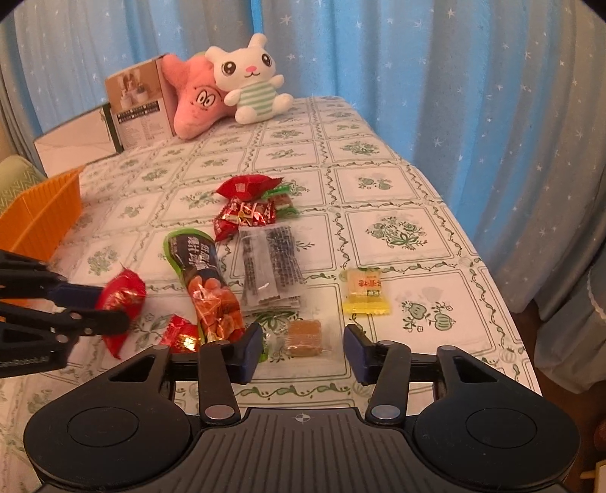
Q: How wide is the brown candy at (x=305, y=336), for grasping purposes?
A: about 0.022 m
